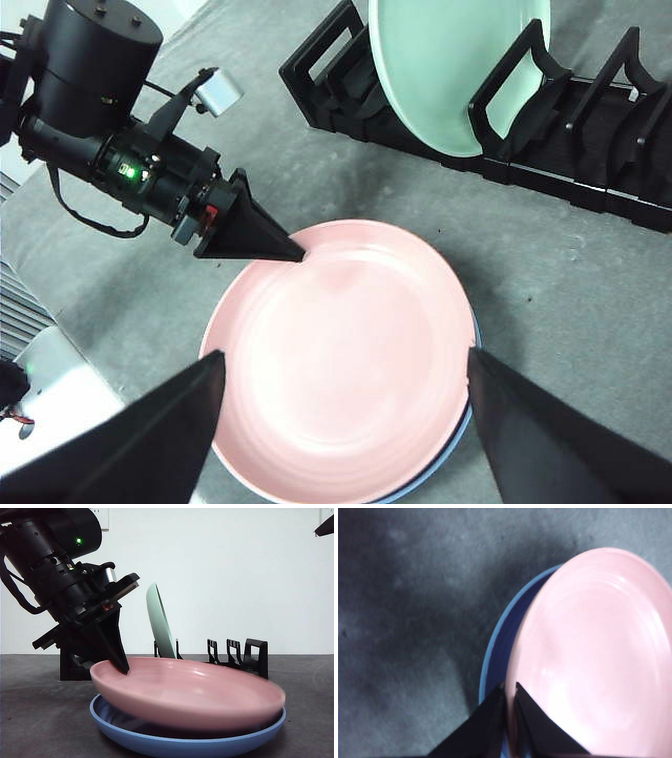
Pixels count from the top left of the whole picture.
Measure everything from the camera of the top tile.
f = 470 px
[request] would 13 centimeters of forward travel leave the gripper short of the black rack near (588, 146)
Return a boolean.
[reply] True
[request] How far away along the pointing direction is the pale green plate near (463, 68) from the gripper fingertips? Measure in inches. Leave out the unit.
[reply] 12.7
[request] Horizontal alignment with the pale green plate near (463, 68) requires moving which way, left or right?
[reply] right
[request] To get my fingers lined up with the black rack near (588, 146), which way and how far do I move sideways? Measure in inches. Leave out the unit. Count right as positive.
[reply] 7.3
